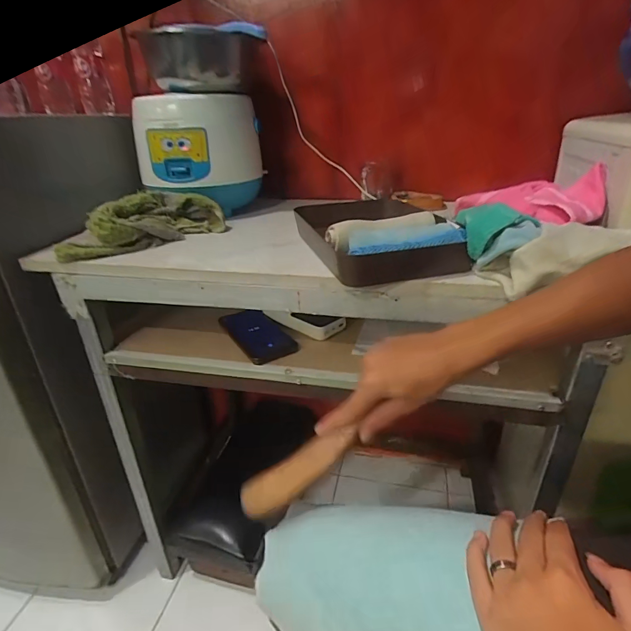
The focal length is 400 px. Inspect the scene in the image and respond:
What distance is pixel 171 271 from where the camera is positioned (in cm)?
53.7

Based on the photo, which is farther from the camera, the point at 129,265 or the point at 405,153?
the point at 405,153

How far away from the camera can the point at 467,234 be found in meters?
0.455

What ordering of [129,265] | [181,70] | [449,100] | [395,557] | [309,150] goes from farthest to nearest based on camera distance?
[449,100], [309,150], [181,70], [129,265], [395,557]

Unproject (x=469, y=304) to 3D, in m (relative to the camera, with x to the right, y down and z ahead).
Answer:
(0.179, -0.013, 0.467)

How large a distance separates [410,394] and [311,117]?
0.722 meters

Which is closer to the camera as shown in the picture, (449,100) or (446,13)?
(446,13)

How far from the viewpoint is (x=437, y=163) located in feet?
3.844

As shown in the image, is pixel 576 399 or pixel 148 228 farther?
pixel 148 228

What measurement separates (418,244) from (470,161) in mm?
927

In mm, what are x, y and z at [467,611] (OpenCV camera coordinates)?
(114, 221, 301)

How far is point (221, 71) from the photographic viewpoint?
73.9 cm

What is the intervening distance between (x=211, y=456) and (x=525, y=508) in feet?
2.788

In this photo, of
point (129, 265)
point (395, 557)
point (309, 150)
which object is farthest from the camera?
point (309, 150)

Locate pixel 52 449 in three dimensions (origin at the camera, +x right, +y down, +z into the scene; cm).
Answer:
(-48.0, 24.5, 73.5)

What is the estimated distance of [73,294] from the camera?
0.596 m

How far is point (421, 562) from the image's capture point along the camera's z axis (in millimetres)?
333

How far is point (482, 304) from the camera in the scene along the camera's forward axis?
1.521ft

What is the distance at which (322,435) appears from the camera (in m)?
0.420

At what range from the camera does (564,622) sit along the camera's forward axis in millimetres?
247

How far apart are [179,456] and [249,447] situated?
194 mm

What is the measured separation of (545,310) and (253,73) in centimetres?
68.3

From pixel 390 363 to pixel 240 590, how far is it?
2.692 feet
